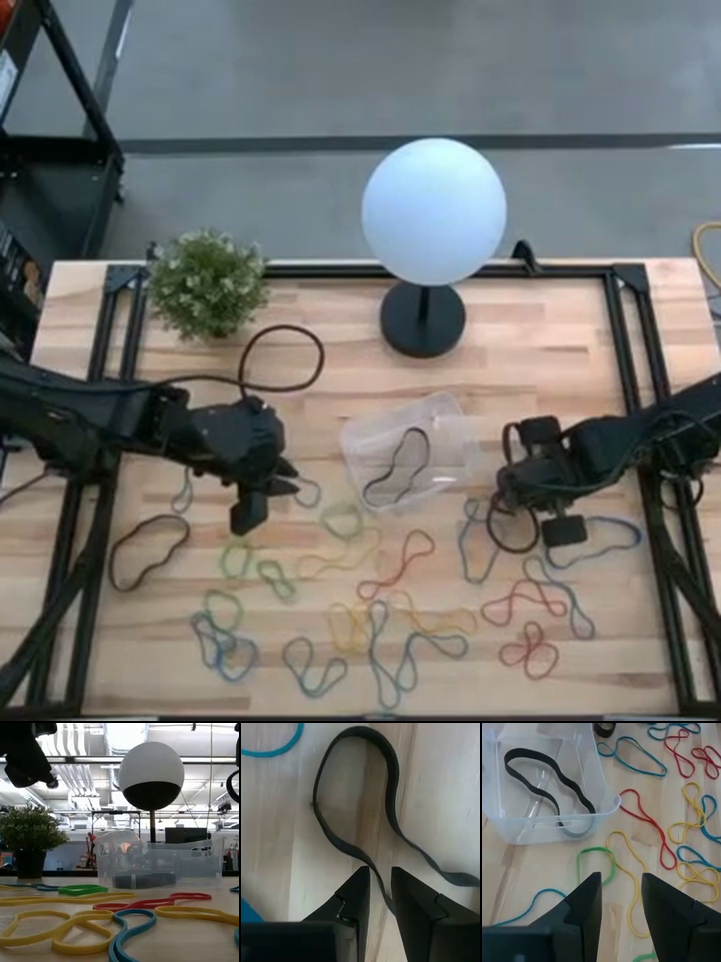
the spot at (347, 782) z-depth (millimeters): 110
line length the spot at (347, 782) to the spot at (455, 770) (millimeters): 58
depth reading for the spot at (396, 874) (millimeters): 98
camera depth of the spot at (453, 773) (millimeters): 114
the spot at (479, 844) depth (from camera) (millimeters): 127
